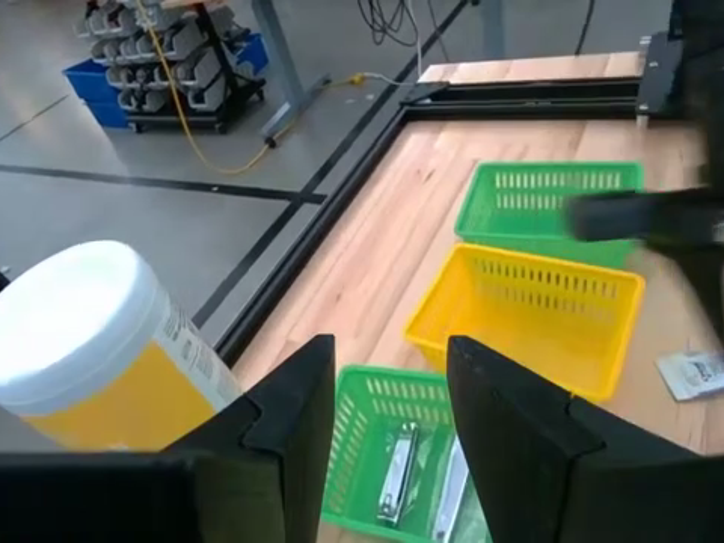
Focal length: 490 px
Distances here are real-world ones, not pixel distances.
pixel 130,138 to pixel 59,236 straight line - 1.04m
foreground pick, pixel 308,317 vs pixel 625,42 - Pixel 308,317
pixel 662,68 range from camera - 0.62m
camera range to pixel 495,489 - 0.08m
